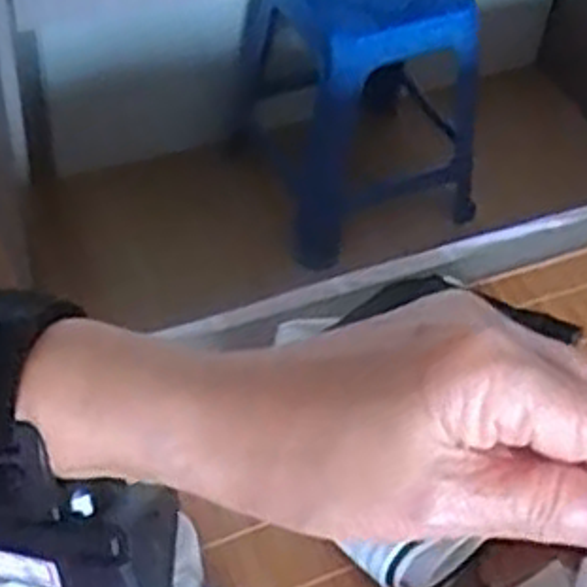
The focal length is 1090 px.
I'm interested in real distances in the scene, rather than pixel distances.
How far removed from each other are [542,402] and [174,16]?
1.191 meters

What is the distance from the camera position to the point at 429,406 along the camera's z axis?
262 millimetres

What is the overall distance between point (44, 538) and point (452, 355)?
14.1 cm

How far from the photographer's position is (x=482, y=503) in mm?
267

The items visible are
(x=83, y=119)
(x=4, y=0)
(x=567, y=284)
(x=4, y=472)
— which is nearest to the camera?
(x=4, y=472)

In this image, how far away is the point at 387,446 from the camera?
264 millimetres

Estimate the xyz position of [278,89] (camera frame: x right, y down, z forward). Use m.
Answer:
(-0.028, -0.370, 1.961)

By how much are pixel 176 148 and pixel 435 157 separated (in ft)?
1.631

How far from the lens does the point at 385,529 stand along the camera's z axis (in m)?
0.268

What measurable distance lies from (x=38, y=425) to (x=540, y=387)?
128 millimetres

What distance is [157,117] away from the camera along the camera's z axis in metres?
1.986

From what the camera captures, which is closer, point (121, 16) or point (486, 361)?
point (486, 361)

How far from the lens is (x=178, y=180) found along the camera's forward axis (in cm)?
206.9

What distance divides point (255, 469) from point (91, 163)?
5.955 feet

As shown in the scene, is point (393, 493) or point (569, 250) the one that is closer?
point (393, 493)

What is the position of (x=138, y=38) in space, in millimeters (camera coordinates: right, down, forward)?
(-204, -335, 1413)

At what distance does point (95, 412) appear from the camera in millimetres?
283

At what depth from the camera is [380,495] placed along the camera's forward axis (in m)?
0.265

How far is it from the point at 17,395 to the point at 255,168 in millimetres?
1791

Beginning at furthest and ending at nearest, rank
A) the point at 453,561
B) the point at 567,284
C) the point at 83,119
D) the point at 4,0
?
the point at 83,119, the point at 4,0, the point at 567,284, the point at 453,561

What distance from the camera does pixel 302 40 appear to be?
6.181ft

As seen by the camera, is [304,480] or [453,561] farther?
[453,561]

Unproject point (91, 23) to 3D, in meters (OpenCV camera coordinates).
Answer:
(-0.250, -0.334, 1.329)
